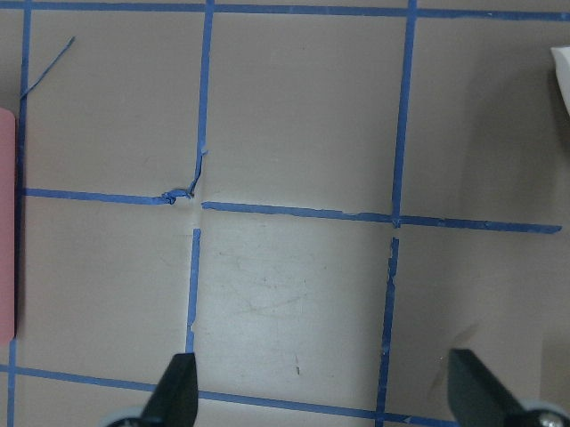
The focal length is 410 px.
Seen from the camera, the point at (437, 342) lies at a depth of 0.486 meters.
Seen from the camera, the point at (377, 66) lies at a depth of 0.481 meters.
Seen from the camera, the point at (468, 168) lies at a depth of 0.475 meters.
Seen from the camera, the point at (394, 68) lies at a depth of 0.479 meters.
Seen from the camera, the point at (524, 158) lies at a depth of 0.468 meters.
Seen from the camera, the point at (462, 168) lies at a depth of 0.476 meters.
